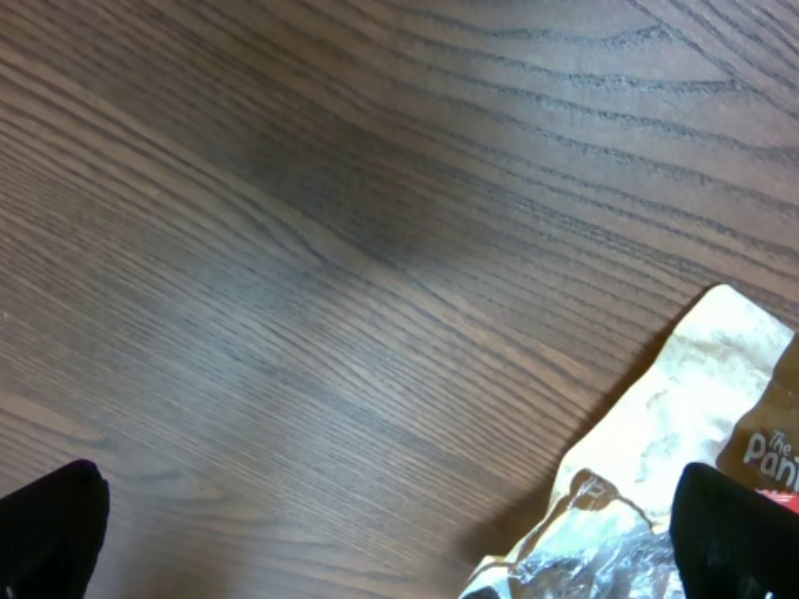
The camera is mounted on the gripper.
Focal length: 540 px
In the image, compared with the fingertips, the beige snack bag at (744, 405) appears higher.
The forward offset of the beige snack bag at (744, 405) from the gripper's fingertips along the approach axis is 11 centimetres.
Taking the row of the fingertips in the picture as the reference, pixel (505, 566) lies below it.
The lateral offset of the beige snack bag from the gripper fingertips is 15 centimetres right.
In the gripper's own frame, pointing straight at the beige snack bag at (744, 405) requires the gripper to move down.
